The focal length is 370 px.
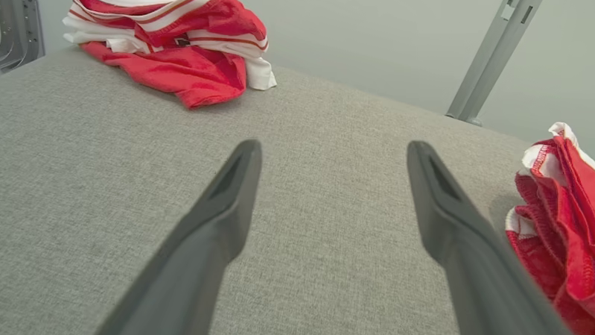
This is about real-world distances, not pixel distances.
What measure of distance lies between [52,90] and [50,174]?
0.113 meters

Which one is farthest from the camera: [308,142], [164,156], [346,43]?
[346,43]

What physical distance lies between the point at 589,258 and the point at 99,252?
0.305m

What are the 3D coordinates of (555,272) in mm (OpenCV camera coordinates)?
(187, 77, 255)

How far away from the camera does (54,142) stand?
0.270 metres

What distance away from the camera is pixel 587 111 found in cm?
70.1

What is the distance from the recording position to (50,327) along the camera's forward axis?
18.3cm

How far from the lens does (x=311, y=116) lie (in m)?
0.361

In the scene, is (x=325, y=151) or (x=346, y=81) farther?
(x=346, y=81)

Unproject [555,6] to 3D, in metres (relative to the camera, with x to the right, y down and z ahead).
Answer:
(0.475, -0.294, 0.605)

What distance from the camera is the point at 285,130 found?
33.3cm

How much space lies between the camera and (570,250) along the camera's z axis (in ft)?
0.763

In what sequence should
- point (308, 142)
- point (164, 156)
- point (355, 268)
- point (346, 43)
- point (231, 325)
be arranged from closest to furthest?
1. point (231, 325)
2. point (355, 268)
3. point (164, 156)
4. point (308, 142)
5. point (346, 43)

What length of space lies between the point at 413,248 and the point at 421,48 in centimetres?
51.8

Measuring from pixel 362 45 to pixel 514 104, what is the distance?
34.1cm

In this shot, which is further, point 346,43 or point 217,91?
point 346,43

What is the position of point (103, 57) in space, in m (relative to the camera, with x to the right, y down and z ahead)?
(-0.194, -0.110, 0.367)

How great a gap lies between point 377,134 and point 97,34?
0.305 m

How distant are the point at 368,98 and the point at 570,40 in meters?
0.505

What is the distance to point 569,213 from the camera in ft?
0.825

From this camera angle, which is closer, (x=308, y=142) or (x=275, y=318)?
(x=275, y=318)

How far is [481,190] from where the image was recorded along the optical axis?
13.43 inches

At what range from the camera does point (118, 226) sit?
0.229 m
